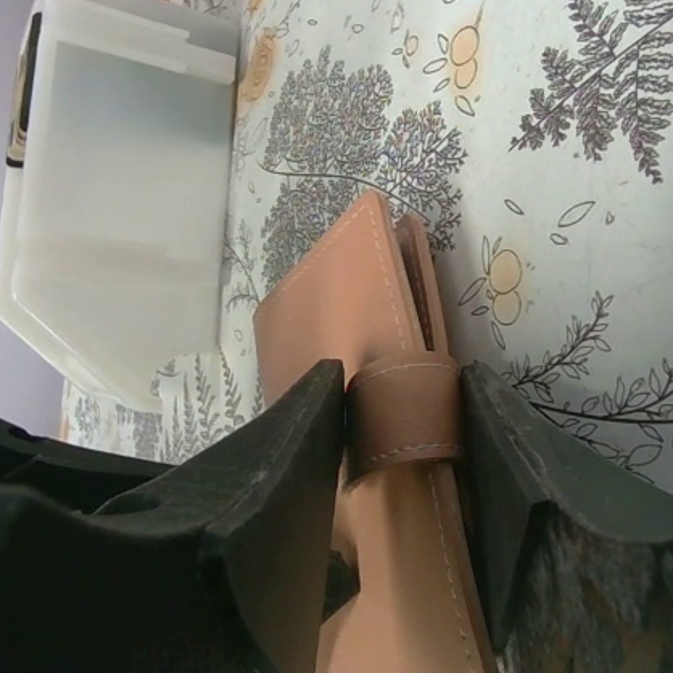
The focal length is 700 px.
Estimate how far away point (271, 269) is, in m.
0.255
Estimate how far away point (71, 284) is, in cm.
25.4
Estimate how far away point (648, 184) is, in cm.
12.2
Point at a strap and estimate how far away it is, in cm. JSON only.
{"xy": [403, 390], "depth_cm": 13.4}
